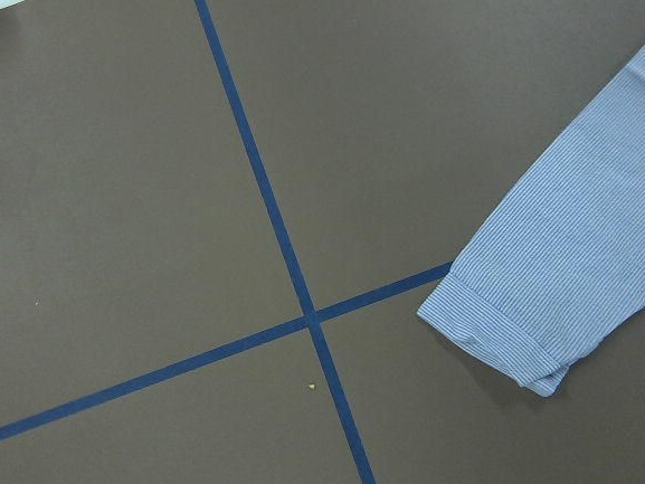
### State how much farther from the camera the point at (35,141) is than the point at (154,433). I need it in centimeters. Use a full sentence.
The point at (35,141) sits deeper in the scene than the point at (154,433), by 6.5 cm.

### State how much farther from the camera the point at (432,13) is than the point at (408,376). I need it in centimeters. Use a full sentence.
The point at (432,13) sits deeper in the scene than the point at (408,376), by 6.7 cm.

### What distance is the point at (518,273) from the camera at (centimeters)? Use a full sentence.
The distance between the camera and the point at (518,273) comes out to 41.9 cm.

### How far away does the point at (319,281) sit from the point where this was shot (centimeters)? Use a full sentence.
Measured from the camera, the point at (319,281) is 43.4 cm away.

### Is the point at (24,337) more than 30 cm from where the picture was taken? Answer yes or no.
Yes.

